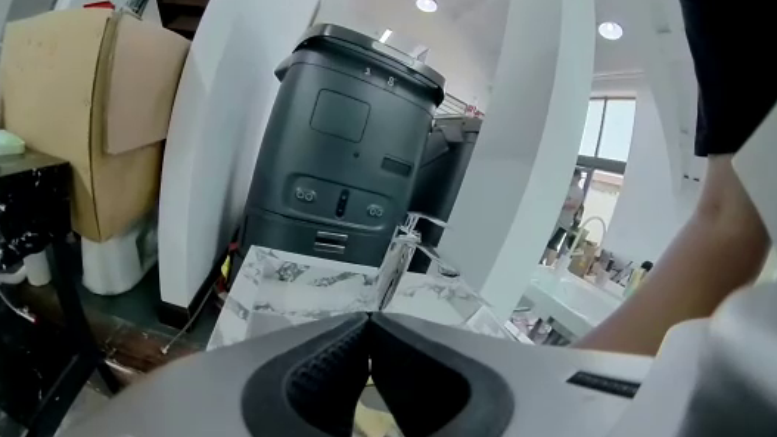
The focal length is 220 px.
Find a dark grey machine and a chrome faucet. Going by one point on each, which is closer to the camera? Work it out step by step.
Dark grey machine: at (348, 126), depth ≈ 62.9 cm
Chrome faucet: at (407, 241), depth ≈ 32.6 cm
Comparison: 32.6 < 62.9
Closer to the camera: chrome faucet
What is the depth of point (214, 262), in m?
0.801
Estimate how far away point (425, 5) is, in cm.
386.0
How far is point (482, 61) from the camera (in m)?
4.361
